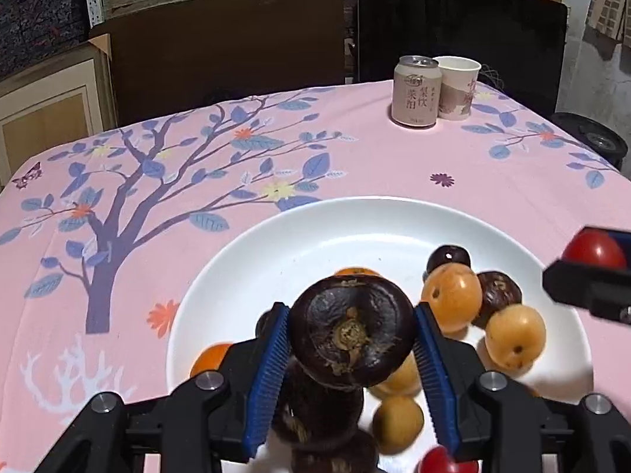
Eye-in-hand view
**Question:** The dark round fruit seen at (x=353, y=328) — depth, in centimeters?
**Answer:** About 10.6 centimeters from the camera.

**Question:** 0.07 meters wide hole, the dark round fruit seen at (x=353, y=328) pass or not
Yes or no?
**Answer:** yes

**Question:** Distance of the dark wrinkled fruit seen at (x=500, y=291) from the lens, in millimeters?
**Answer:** It's roughly 226 millimeters from the lens.

